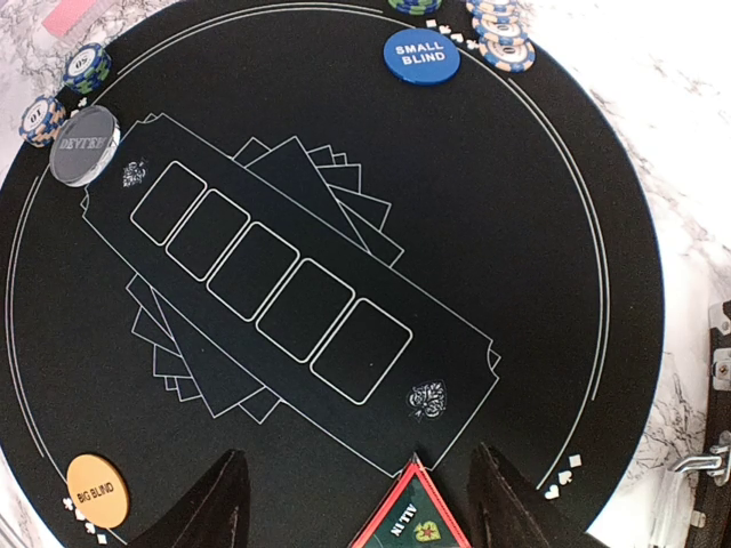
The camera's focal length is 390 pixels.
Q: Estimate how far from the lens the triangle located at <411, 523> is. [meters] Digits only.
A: 0.171
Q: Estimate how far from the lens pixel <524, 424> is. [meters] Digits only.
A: 0.183
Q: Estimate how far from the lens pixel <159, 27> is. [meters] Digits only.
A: 0.245
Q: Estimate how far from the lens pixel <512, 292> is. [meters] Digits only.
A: 0.197
